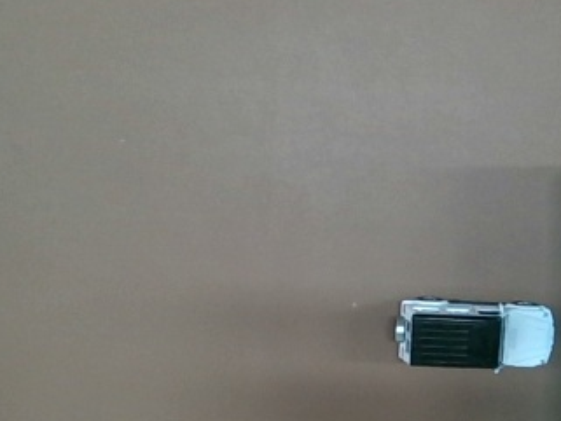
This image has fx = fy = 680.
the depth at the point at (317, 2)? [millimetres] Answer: The camera is 571 millimetres from the point at (317, 2).
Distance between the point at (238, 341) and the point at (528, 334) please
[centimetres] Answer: Somewhere around 24.4 centimetres.
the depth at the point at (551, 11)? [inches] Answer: Approximately 21.4 inches.
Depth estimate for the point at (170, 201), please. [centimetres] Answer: The depth is 59.3 centimetres.
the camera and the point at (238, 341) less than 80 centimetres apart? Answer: Yes
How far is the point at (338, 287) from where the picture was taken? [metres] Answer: About 0.575 metres from the camera.
